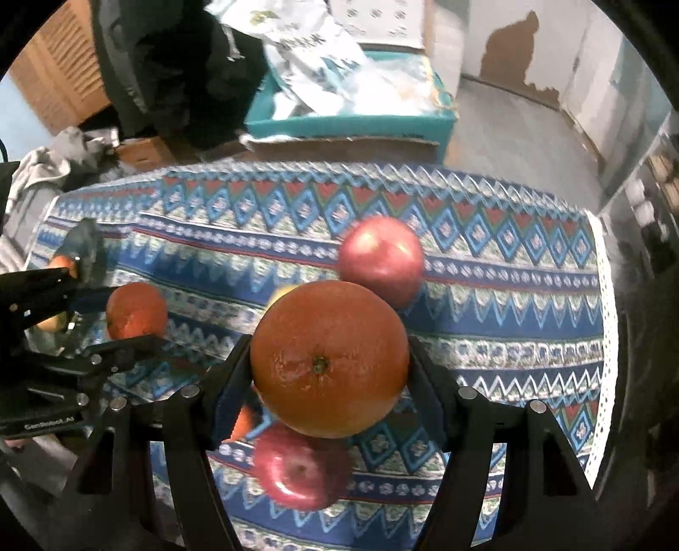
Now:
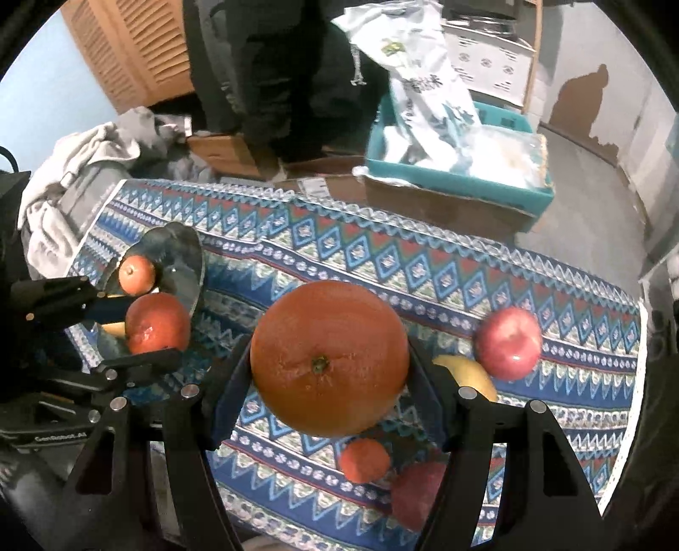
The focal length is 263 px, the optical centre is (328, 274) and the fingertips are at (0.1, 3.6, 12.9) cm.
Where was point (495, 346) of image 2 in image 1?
[356, 262]
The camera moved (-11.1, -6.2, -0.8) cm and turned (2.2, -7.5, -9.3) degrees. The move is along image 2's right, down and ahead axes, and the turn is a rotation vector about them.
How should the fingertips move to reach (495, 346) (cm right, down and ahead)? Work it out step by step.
Match in image 1: (356, 262)
Lens distortion: too large to triangulate
Depth ≈ 19.7 cm
Right of the camera ≈ 15.2 cm
Down from the camera ≈ 6.6 cm
Offset = (right, down, depth) - fingertips = (15.2, 6.6, 19.7) - (0.1, 3.6, 12.9) = (15.1, 3.0, 6.8) cm
Between the fingers? no
